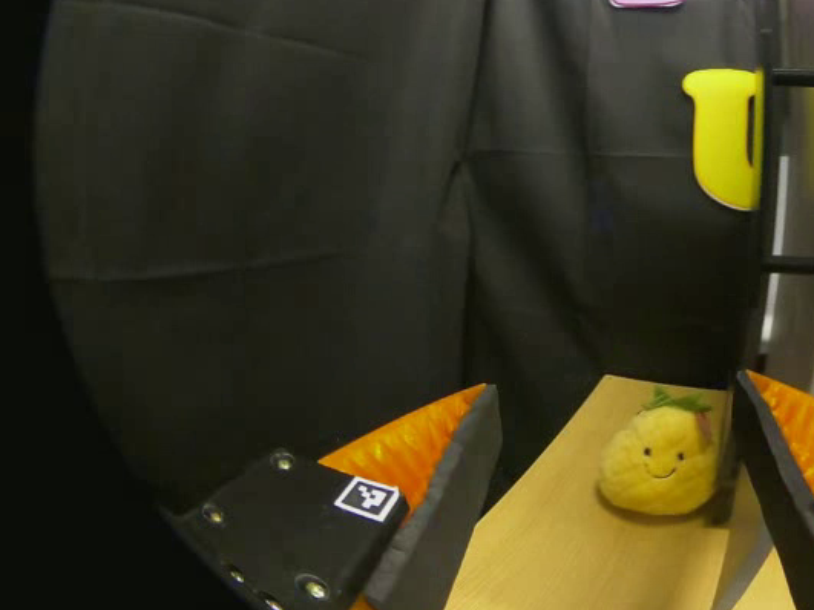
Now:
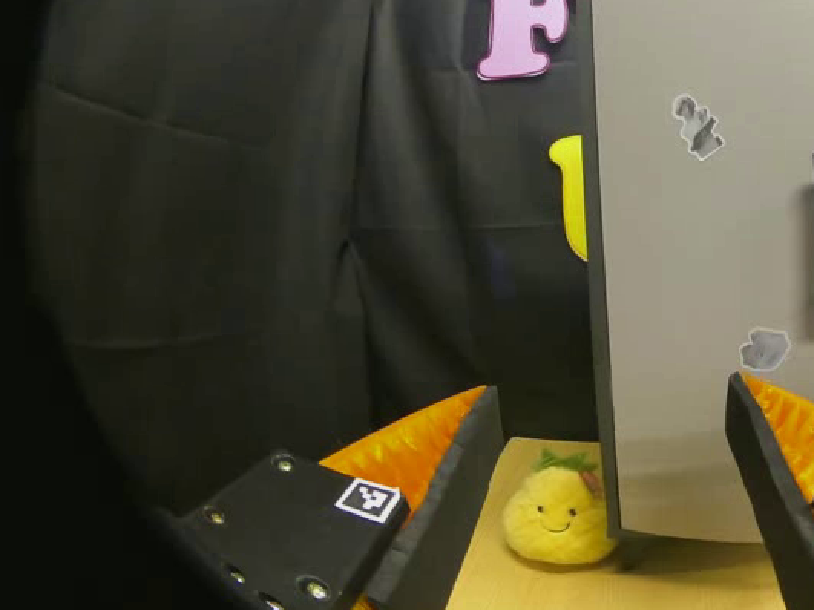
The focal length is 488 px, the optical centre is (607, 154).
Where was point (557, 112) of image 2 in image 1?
[692, 44]
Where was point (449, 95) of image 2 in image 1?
[580, 21]
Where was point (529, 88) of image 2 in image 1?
[664, 18]
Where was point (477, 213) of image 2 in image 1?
[601, 140]
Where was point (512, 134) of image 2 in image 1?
[646, 62]
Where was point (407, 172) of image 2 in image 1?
[529, 96]
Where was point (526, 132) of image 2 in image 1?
[660, 62]
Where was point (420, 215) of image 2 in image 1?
[541, 139]
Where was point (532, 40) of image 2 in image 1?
out of view
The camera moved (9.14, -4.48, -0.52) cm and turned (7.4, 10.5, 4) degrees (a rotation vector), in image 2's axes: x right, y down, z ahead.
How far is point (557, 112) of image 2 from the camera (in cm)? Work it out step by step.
Match in image 1: (692, 44)
Lens distortion: too large to triangulate
Depth ≈ 120.1 cm
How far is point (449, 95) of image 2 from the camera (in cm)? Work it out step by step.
Match in image 1: (580, 21)
Lens distortion: too large to triangulate
Depth ≈ 122.0 cm
